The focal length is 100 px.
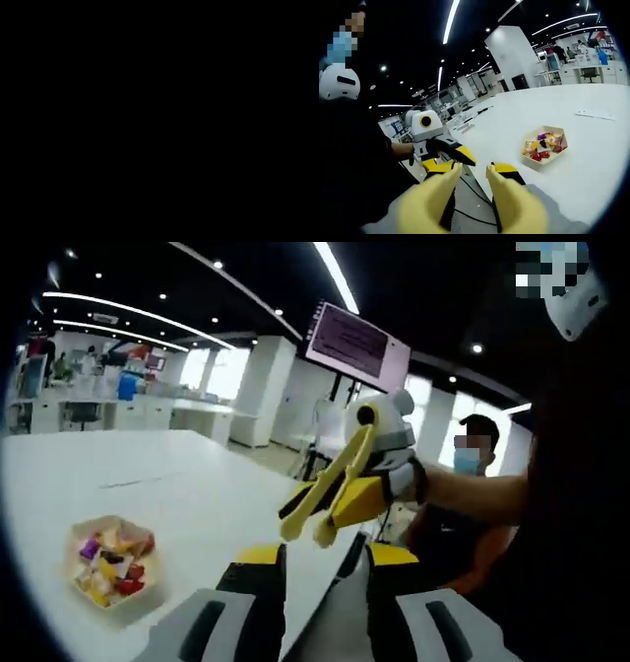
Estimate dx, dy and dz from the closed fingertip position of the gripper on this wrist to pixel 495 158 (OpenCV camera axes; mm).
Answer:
(92, 118, 301)

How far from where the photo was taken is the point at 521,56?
2.26 m

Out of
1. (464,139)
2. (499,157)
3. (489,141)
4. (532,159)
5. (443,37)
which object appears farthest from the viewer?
(443,37)

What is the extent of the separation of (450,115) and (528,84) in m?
4.42

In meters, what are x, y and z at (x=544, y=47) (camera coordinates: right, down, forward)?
(3.961, -4.003, 3.505)

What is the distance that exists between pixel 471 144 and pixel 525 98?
0.74 m

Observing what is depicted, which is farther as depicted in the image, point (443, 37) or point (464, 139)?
point (443, 37)

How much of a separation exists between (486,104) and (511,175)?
5.041ft

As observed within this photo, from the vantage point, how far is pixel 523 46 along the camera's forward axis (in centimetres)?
226.1

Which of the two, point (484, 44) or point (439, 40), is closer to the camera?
point (439, 40)

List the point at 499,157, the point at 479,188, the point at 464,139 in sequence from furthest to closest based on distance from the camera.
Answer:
the point at 464,139
the point at 499,157
the point at 479,188

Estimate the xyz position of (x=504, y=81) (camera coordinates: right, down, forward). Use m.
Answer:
(1.149, -1.412, 3.515)

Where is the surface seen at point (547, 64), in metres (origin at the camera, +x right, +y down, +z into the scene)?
(1.830, -1.326, 1.726)

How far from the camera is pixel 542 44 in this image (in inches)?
147.68

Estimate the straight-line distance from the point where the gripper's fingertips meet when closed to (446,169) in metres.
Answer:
0.05

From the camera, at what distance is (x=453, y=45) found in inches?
105.10

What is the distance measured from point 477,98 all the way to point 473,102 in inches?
11.93

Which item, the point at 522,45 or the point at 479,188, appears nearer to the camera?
the point at 479,188

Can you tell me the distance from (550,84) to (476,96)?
427.5cm

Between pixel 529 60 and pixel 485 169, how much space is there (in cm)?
323.1

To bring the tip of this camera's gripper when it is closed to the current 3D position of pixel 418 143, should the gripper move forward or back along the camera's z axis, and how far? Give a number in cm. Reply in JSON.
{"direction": "forward", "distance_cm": 7.6}

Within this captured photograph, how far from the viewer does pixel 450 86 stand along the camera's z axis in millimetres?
5610

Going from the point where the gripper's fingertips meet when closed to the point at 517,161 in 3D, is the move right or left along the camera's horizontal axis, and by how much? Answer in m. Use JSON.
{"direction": "right", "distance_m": 0.161}

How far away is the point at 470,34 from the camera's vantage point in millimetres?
2440

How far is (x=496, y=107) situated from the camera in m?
1.16

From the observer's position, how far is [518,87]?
8.708 feet

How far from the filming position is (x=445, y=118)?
5.68m
